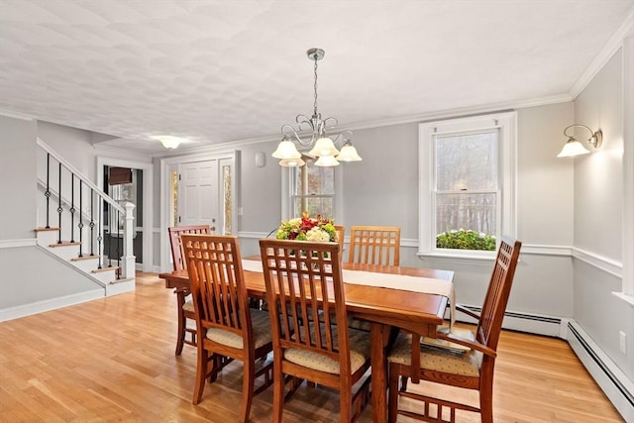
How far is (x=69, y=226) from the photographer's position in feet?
16.2

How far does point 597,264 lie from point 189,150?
18.4 ft

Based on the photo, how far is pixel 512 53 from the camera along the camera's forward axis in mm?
2334

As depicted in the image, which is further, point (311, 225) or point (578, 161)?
point (578, 161)

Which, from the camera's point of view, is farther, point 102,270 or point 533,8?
point 102,270

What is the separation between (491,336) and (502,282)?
270 mm

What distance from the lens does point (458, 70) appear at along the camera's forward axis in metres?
2.61

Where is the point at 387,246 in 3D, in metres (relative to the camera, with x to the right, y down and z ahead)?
(0.66, 0.32, 3.05)

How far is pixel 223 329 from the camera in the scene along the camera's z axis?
79.3 inches

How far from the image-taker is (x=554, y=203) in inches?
126

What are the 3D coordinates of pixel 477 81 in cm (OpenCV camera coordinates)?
(139, -112, 284)

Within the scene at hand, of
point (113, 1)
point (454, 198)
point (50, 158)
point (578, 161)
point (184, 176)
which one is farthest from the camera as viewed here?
point (184, 176)

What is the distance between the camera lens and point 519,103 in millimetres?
3312

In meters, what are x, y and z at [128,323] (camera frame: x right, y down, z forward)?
(-2.05, 1.22, 3.57)

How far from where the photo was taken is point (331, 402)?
2154 millimetres

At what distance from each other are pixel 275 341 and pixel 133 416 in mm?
1059

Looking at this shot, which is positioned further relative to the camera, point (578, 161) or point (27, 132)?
point (27, 132)

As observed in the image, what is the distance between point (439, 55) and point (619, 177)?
1.44 metres

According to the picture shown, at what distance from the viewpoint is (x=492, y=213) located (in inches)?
139

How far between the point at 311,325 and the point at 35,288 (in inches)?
147

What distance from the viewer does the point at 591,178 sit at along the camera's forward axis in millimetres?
2680

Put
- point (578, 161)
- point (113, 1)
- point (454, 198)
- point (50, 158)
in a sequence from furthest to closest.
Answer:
1. point (50, 158)
2. point (454, 198)
3. point (578, 161)
4. point (113, 1)

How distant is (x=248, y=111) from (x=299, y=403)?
2882 mm
